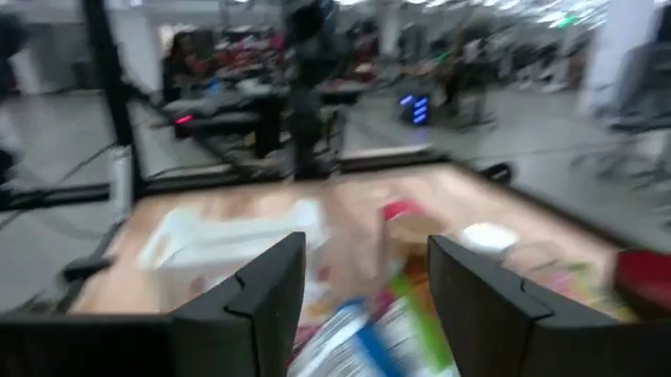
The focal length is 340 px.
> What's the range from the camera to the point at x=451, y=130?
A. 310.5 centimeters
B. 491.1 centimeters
B
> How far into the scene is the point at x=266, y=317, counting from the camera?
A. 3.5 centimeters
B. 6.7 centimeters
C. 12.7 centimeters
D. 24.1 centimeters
B
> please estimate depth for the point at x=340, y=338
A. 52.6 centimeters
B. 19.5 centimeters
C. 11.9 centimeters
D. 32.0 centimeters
B
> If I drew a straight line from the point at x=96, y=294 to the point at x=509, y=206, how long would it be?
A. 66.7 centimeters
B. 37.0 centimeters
A
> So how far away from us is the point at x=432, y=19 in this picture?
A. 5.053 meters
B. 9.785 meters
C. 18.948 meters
A
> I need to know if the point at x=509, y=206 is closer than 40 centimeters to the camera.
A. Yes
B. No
B
